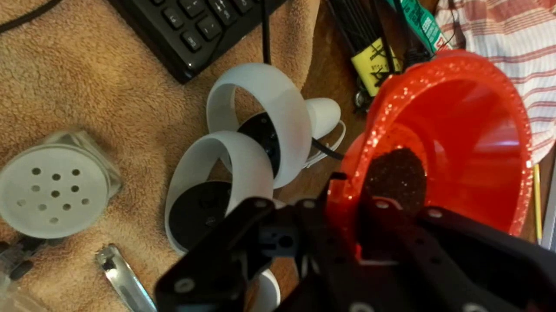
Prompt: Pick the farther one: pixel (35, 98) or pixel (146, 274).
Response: pixel (146, 274)

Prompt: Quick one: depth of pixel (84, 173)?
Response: ~5.5 in

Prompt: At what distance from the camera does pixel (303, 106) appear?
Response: ~8.5 in

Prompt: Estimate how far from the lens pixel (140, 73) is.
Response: ~9.3 in

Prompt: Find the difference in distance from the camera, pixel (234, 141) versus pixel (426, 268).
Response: ~5.2 in

